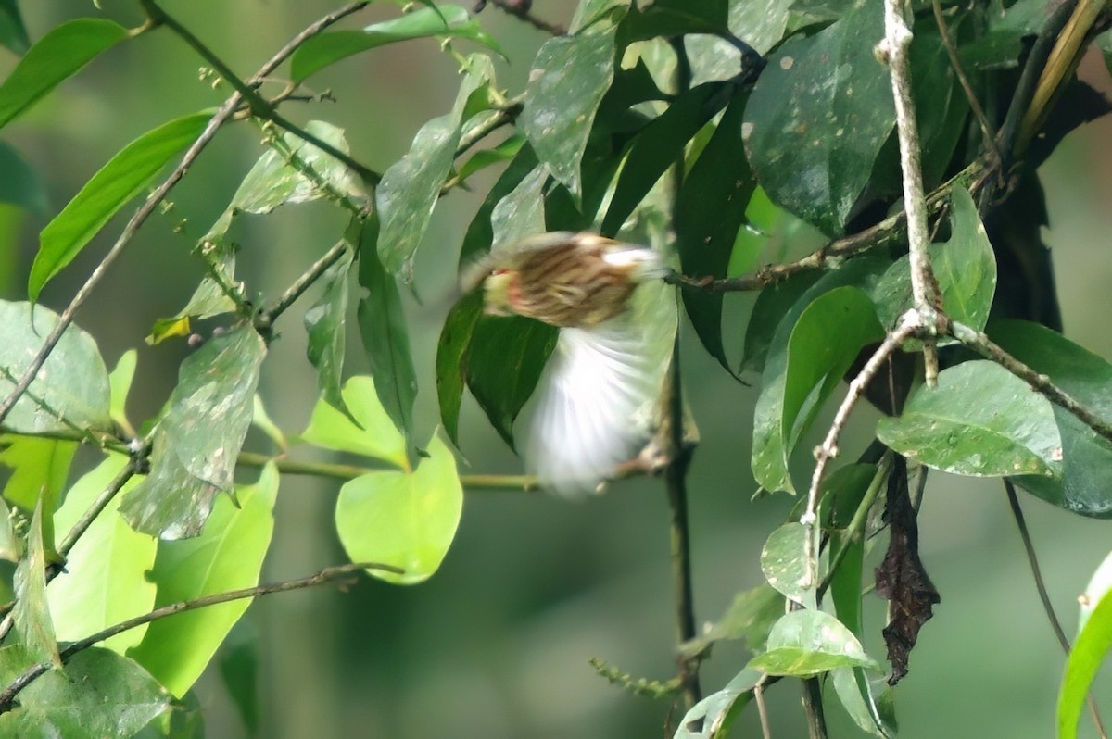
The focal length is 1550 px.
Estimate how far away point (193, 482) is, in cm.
56.9
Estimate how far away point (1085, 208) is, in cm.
74.7
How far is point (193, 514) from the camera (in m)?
0.561
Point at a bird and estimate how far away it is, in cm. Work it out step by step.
Pixel: (586, 349)
Edges: (568, 231), (601, 489)
Size in pixels = sqrt((601 - 568)^2 + (489 - 231)^2) = 260 px
Real size ≈ 10.0 cm
Depth = focal length * real size / size in pixels = 1550 * 10.0 / 260 = 59.6 cm
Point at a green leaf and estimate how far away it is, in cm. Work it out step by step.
Pixel: (713, 221)
Edges: (711, 355), (735, 96)
Size in pixels = sqrt((735 - 711)^2 + (355 - 96)^2) = 260 px
Real size ≈ 9.9 cm
Depth = focal length * real size / size in pixels = 1550 * 9.9 / 260 = 59.0 cm
